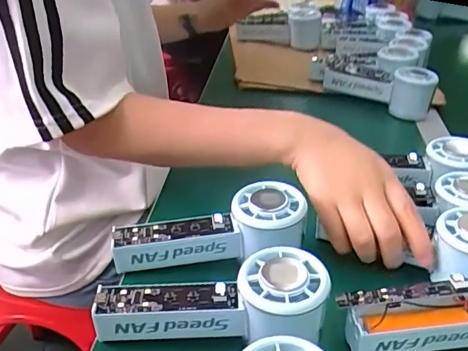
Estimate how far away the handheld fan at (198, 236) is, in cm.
38.8
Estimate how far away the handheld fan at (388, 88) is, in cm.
70.1
